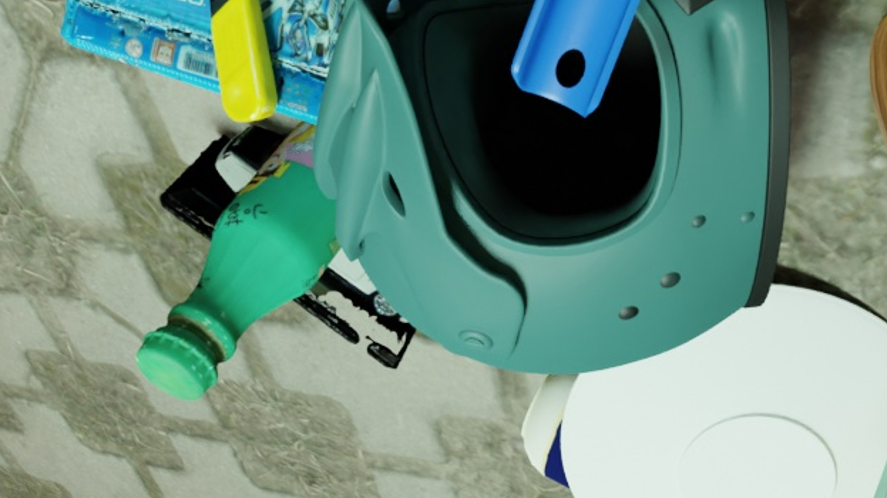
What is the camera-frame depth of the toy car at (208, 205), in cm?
86.8
